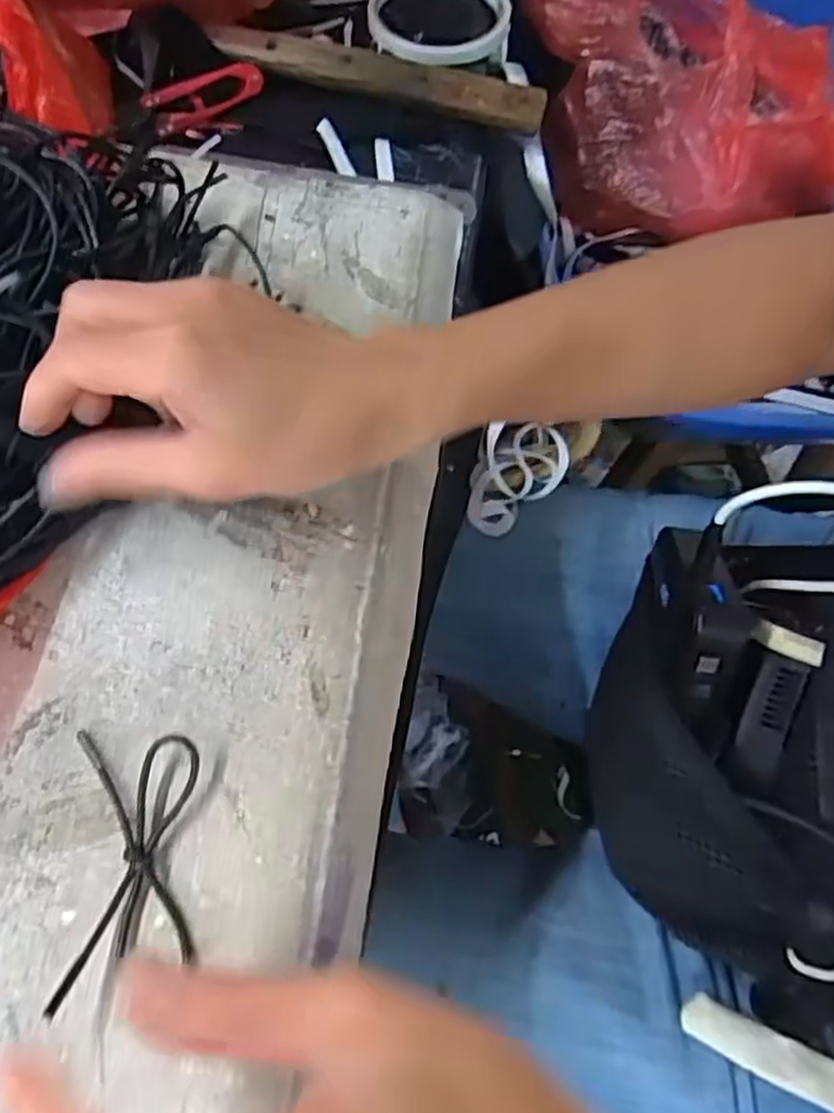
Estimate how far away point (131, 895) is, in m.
0.234
